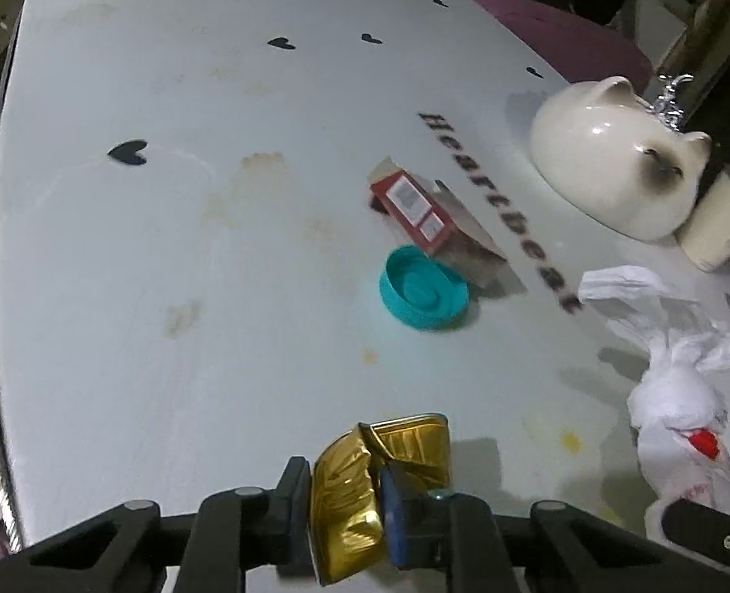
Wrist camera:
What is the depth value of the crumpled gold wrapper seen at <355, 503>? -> 13.7 centimeters.
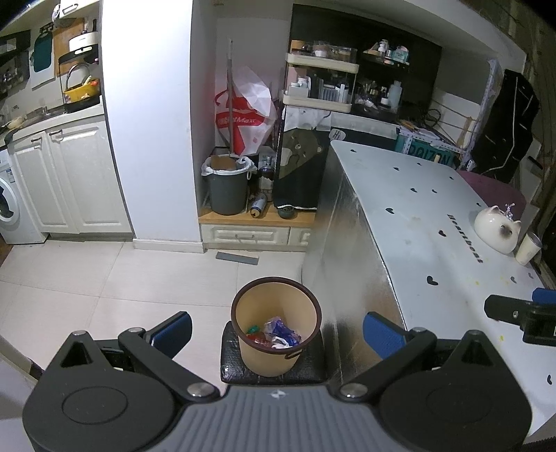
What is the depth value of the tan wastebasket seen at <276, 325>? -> 81.0 centimeters.
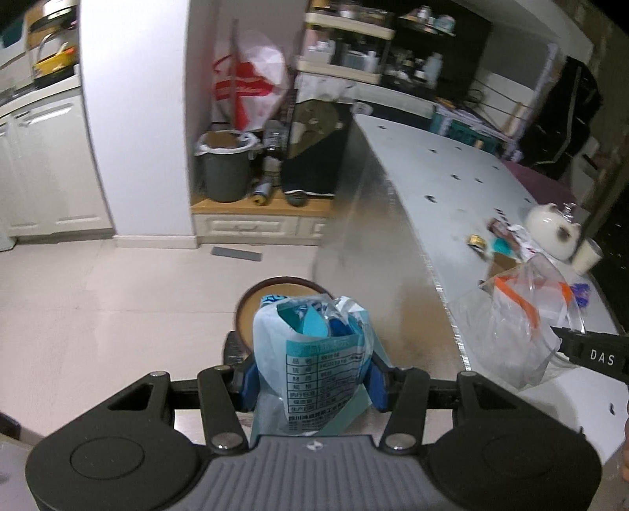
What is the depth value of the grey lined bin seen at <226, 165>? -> 109.7 centimeters.
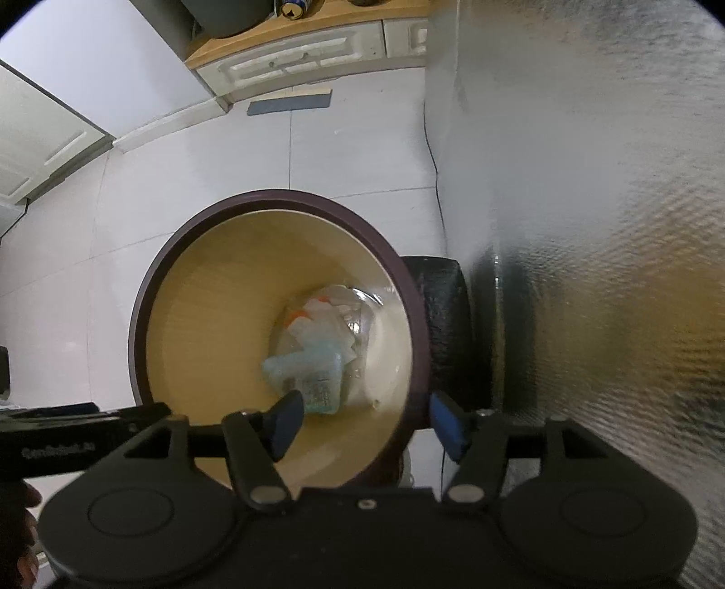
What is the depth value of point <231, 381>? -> 36.2 centimeters.
